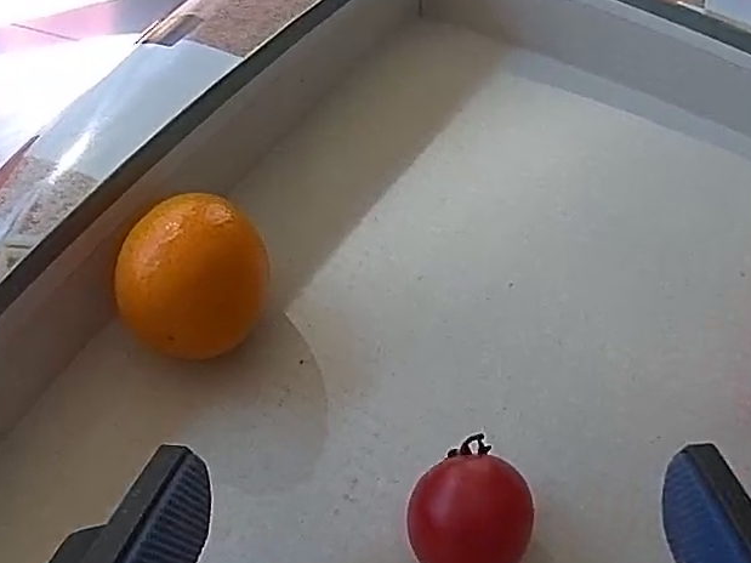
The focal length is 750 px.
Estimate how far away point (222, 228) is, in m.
0.15
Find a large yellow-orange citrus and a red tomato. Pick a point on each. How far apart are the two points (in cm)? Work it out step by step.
Large yellow-orange citrus: pixel (193, 265), depth: about 14.3 cm
Red tomato: pixel (468, 517), depth: about 12.5 cm
Offset across the image: about 6.9 cm
Depth offset = 14.3 - 12.5 = 1.8 cm
Total distance = sqrt(offset across the image^2 + depth offset^2) = sqrt(6.9^2 + 1.8^2) = 7.1 cm
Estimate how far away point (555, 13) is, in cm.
23.9
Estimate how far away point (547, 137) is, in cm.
22.1
